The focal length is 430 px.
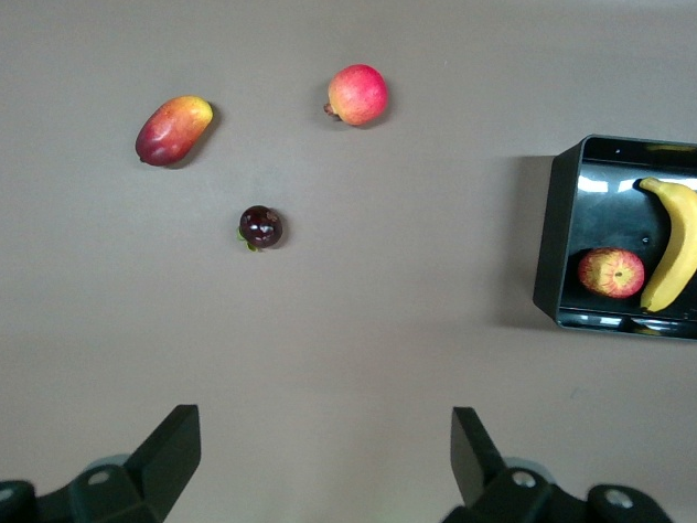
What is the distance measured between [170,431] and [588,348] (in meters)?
0.665

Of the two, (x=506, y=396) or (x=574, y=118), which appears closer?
(x=574, y=118)

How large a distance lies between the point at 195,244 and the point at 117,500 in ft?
1.936

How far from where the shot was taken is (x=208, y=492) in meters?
0.689

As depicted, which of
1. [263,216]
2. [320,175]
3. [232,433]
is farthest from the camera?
[232,433]

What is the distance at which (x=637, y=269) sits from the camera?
22.09 inches

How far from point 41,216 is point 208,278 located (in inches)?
10.85

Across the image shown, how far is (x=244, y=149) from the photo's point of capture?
633 mm

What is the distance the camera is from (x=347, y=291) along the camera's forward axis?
646mm

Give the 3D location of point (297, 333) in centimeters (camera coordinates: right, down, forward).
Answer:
(-7.8, 11.1, 65.6)

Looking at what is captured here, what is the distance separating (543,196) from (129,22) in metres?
0.653

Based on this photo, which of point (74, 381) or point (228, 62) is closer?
point (228, 62)

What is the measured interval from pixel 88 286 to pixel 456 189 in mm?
581

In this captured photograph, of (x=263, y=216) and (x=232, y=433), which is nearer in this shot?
(x=263, y=216)

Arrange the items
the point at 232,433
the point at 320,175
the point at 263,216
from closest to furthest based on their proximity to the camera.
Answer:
the point at 263,216 → the point at 320,175 → the point at 232,433

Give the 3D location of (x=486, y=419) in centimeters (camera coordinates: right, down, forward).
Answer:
(21.5, 24.6, 65.6)

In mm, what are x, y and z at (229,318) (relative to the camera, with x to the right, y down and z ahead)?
(-182, 88, 659)

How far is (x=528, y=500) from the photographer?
0.095 m

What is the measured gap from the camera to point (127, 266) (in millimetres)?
658

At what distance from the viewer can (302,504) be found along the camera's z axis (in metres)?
0.684

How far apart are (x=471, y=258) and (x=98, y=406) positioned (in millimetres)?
633

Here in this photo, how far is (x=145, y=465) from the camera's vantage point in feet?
0.375

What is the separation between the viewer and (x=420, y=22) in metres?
0.605
